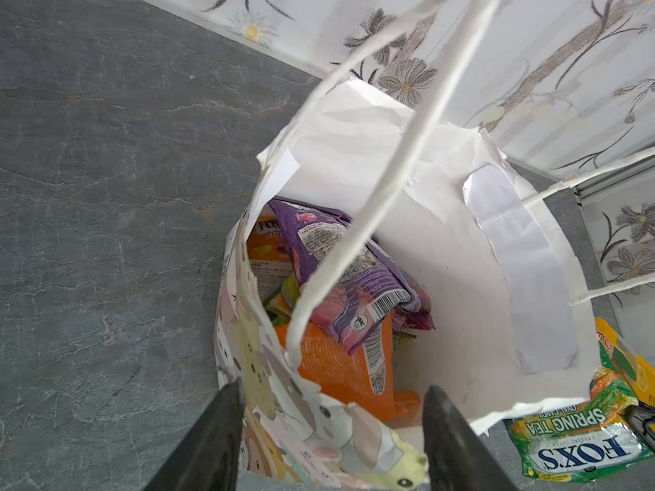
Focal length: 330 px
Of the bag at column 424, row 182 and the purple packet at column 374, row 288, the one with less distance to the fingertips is the purple packet.
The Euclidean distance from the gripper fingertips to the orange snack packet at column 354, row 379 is five inches.
